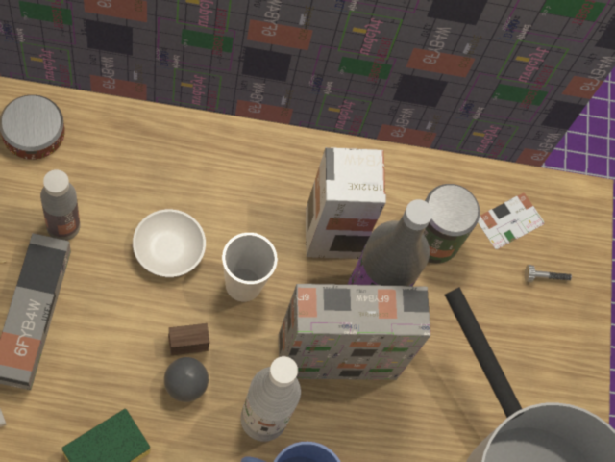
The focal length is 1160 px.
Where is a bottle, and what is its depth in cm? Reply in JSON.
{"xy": [396, 250], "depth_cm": 135.4}
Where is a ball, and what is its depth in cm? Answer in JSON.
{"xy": [185, 379], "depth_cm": 143.7}
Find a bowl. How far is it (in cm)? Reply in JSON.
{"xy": [169, 243], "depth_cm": 155.7}
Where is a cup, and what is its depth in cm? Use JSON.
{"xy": [248, 265], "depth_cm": 154.7}
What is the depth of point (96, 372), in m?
1.483
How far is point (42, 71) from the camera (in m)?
2.027
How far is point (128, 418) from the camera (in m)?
1.432
